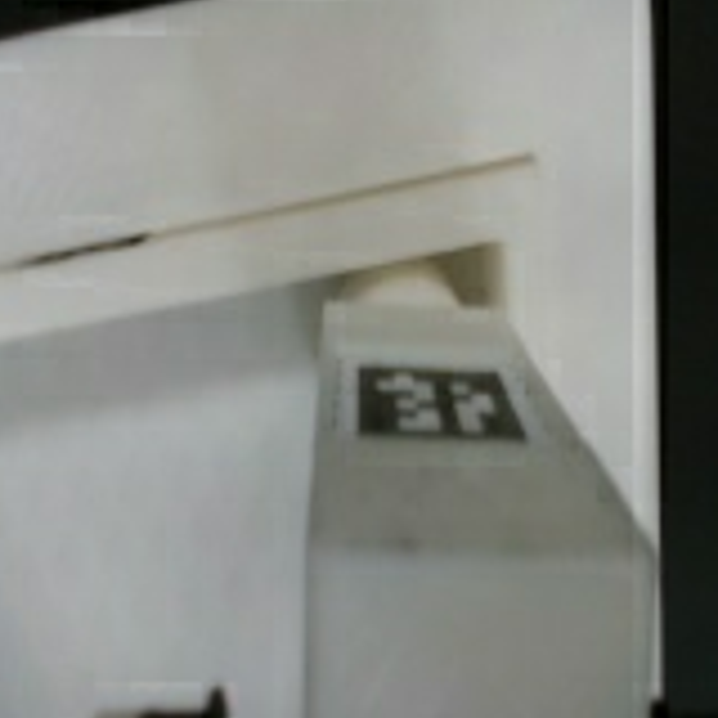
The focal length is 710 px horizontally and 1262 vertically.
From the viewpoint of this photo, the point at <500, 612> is 6 centimetres away.
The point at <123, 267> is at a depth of 12 centimetres.
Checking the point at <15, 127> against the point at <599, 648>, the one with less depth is the point at <599, 648>.
